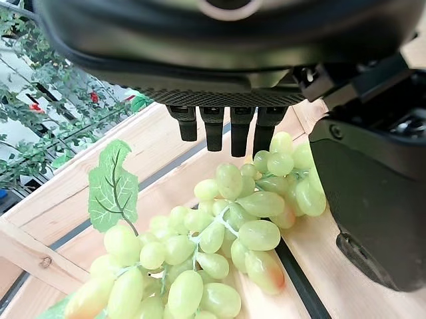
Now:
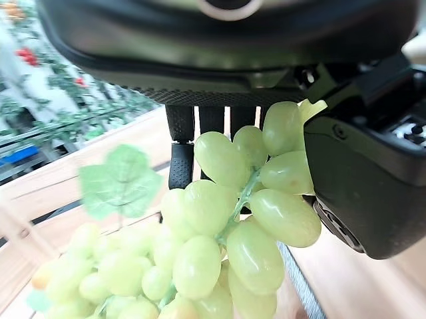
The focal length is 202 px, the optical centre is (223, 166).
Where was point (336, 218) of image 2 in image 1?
on the gripper
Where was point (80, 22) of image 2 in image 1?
on the gripper
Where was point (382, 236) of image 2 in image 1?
on the gripper
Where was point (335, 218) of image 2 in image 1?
on the gripper
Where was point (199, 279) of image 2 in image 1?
out of view
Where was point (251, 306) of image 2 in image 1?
out of view
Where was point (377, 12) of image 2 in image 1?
on the gripper
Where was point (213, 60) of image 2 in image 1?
on the gripper
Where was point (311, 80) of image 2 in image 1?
on the gripper
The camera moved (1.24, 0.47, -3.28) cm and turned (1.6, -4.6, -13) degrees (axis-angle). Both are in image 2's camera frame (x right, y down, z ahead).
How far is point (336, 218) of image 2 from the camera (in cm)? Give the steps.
Match in image 1: it moves with the camera, so can't triangulate
Depth ~ 8.1 cm
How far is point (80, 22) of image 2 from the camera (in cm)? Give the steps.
Match in image 1: it moves with the camera, so can't triangulate
Depth ~ 4.5 cm
